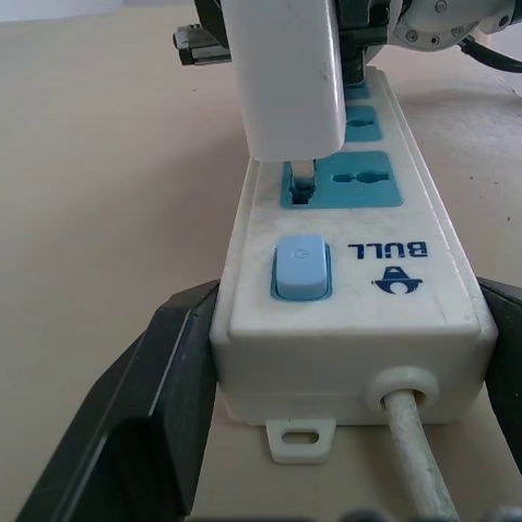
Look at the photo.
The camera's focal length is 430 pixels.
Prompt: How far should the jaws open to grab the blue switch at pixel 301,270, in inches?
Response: ~0.5 in

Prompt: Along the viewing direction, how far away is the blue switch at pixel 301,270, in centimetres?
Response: ~9.1 cm

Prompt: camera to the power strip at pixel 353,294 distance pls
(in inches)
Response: ~3.5 in

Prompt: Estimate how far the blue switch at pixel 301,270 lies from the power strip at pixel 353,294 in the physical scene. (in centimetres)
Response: ~1.2 cm

